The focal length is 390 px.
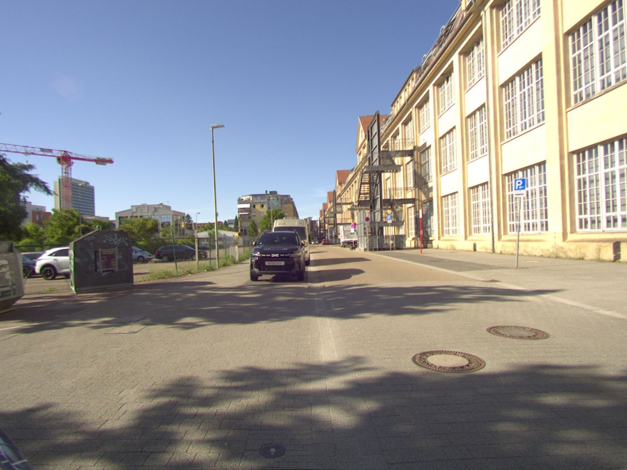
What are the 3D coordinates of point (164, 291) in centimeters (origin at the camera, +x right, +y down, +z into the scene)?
(-415, 154, 1074)

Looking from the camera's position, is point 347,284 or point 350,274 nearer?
point 347,284

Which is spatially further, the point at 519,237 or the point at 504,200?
the point at 504,200

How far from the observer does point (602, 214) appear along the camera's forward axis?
652 inches

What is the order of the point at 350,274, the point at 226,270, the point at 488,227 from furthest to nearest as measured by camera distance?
the point at 488,227 → the point at 226,270 → the point at 350,274

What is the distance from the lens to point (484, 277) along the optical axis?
12289 millimetres

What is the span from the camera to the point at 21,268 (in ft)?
27.7

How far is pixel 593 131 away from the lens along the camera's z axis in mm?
16541

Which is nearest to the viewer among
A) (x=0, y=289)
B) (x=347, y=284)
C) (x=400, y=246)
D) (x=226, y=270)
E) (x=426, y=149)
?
(x=0, y=289)

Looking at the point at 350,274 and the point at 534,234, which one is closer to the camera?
the point at 350,274

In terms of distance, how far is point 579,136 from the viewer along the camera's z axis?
1740 cm

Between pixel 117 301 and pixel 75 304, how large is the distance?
91 centimetres

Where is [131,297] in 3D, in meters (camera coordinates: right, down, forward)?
(-4.58, 1.54, 9.66)

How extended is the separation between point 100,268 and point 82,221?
62.6 meters

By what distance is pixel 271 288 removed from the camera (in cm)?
1096

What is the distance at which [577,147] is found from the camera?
17.6 meters

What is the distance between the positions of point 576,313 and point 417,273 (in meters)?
7.26

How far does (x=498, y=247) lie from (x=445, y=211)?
39.6ft

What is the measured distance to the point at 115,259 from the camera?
11.7 m

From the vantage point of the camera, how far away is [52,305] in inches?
351

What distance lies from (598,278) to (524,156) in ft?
41.9

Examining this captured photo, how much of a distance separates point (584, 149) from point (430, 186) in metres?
21.6

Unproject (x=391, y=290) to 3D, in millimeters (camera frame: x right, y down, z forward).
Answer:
(1926, 1337, 9755)
